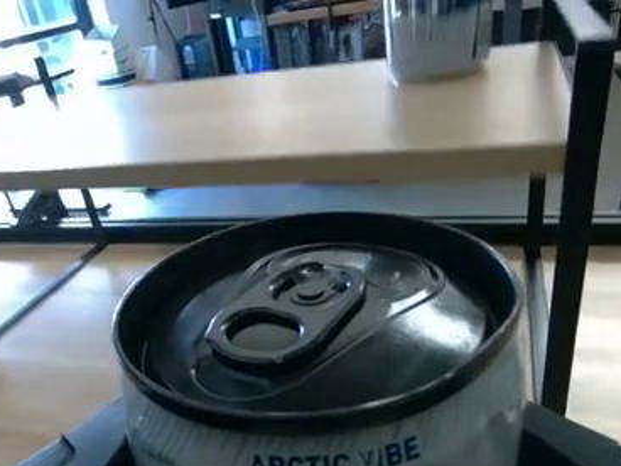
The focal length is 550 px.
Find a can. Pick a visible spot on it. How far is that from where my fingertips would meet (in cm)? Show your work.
Where the fingertips would meet: at (335, 398), depth ≈ 10.9 cm
Can: at (319, 414), depth ≈ 6.2 cm
Forward = object depth - fingertip depth = 6.2 - 10.9 = -4.7 cm
Right of the fingertips ≈ -0.6 cm
Down from the fingertips ≈ -0.6 cm
Straight-line distance = √(forward² + right² + down²) = √((-4.7)² + (-0.6)² + (-0.6)²) = 4.8 cm
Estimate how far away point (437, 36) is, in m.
0.28
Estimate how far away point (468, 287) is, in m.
0.09
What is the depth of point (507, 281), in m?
0.08
